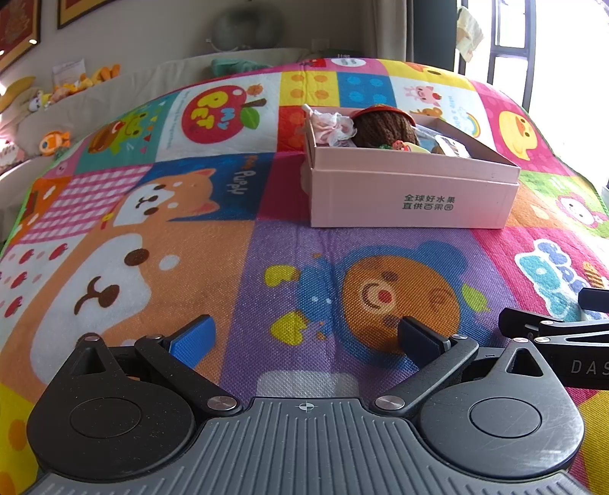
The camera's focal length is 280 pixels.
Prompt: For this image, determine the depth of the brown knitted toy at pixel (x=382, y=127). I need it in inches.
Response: Approx. 10.0 inches

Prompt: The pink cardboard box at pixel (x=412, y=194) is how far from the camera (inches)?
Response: Approx. 8.2 inches

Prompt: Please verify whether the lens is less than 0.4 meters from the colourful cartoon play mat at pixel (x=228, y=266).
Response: Yes

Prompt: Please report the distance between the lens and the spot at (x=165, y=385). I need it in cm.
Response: Approx. 7.0 centimeters

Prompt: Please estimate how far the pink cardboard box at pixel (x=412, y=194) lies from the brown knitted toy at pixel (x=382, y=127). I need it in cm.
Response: Approx. 9.0 centimeters

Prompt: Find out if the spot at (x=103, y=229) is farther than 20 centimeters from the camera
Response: Yes

